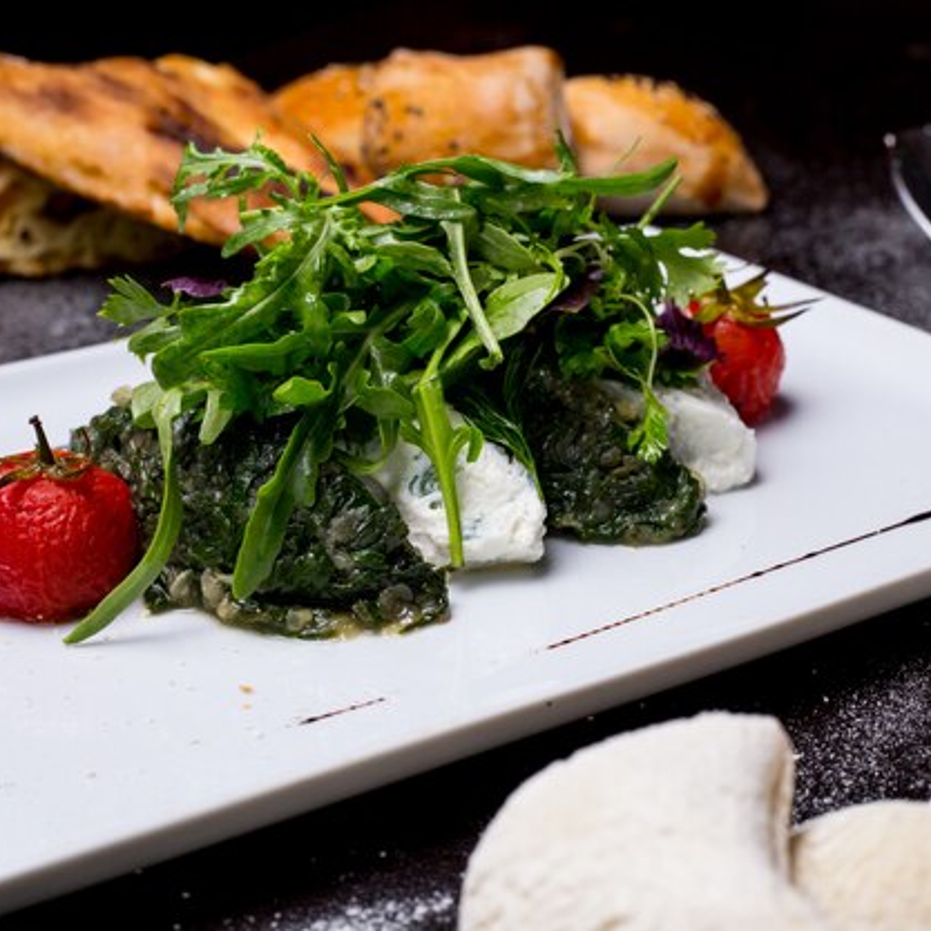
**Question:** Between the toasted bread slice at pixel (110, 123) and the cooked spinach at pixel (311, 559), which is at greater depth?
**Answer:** the toasted bread slice

